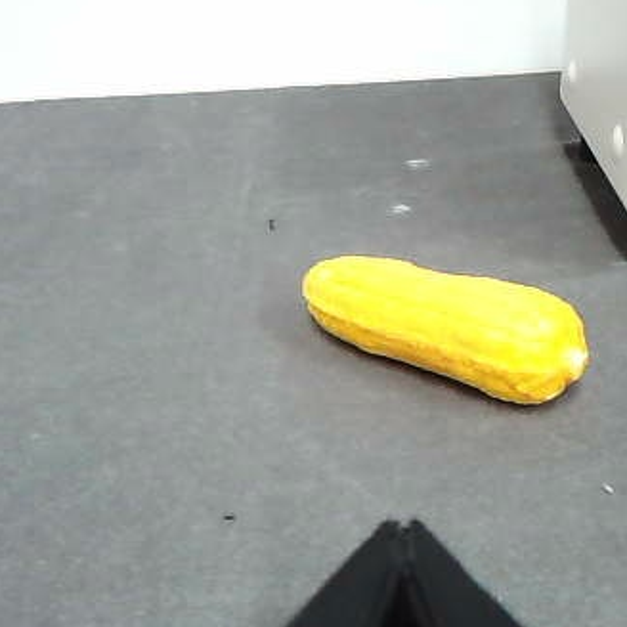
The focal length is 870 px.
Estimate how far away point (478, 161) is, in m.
0.577
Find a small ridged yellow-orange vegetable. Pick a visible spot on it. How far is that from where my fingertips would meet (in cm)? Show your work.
Where the fingertips would meet: pixel (407, 582), depth ≈ 12.3 cm
Small ridged yellow-orange vegetable: pixel (507, 339), depth ≈ 32.7 cm
Forward = object depth - fingertip depth = 32.7 - 12.3 = 20.4 cm
Right of the fingertips ≈ 3.9 cm
Down from the fingertips ≈ -4.3 cm
Distance = sqrt(forward^2 + right^2 + down^2) = sqrt(20.4^2 + 3.9^2 + (-4.3)^2) = 21.2 cm
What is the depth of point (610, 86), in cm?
45.6
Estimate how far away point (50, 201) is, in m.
0.544
